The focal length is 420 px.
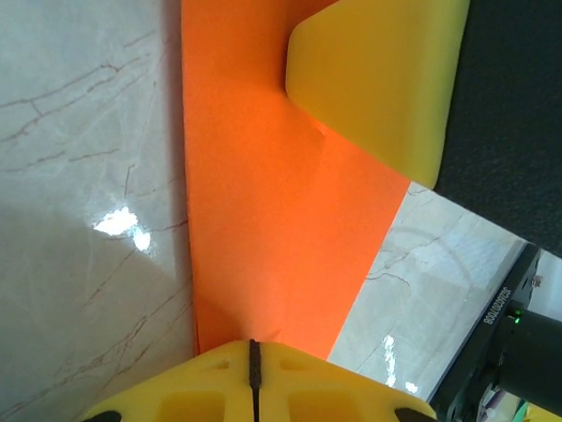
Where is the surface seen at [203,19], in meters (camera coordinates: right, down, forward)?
(-0.013, -0.032, 0.069)

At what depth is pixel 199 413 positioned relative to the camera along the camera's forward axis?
72mm

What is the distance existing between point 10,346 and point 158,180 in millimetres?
34

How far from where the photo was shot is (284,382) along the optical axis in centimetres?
7.2

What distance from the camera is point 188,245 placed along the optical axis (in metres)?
0.081

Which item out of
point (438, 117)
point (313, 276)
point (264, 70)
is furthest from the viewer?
point (313, 276)

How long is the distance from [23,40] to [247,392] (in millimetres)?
61

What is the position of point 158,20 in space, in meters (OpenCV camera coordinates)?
(-0.019, -0.030, 0.064)

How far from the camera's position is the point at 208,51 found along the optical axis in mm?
72

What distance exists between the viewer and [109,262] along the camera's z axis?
6.8cm

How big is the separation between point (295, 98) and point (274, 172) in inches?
0.65

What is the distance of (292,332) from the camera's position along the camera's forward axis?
0.373 feet

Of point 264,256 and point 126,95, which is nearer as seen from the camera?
point 126,95

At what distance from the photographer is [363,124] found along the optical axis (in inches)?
2.82

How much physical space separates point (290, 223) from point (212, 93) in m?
0.038

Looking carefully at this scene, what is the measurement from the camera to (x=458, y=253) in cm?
22.5

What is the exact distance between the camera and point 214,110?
0.249 feet

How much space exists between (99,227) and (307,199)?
53 mm

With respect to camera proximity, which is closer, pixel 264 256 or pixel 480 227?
pixel 264 256

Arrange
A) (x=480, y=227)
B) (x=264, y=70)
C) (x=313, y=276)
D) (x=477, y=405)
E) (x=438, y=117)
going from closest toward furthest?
1. (x=438, y=117)
2. (x=264, y=70)
3. (x=313, y=276)
4. (x=480, y=227)
5. (x=477, y=405)

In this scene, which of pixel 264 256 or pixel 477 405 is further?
pixel 477 405

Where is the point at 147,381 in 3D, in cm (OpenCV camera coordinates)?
(-2.3, 3.0, 7.1)

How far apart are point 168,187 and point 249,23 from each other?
34mm
